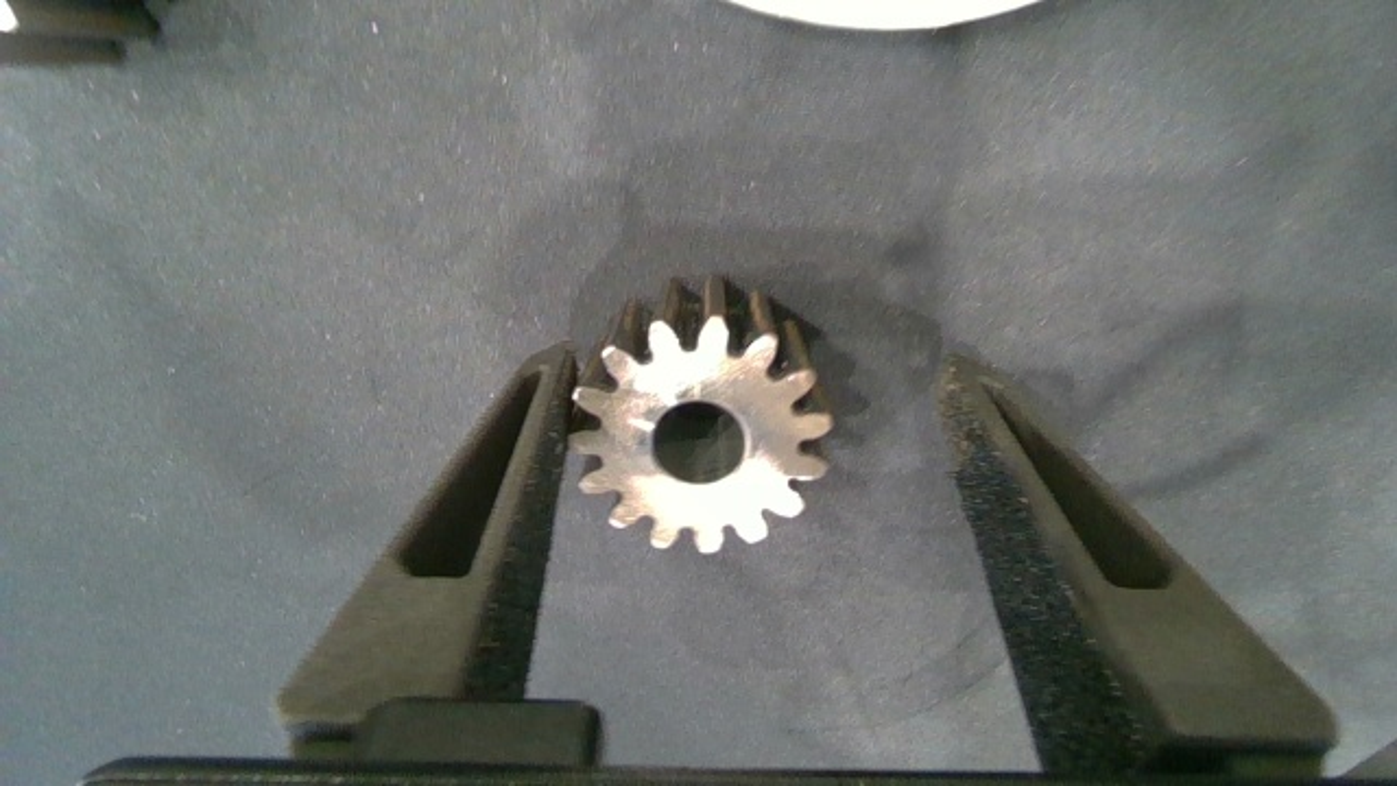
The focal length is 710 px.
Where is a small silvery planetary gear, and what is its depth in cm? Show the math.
Location: (701, 396)
Opposite edges: (573, 445), (816, 388)
Apparent size = √((816 − 573)² + (445 − 388)²) = 250 px
True size ≈ 3.9 cm
Distance = focal length × true size / apparent size = 710 × 3.9 / 250 = 11.1 cm
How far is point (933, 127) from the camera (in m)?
0.117
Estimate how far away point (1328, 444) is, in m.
0.139
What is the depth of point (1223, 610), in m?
0.075
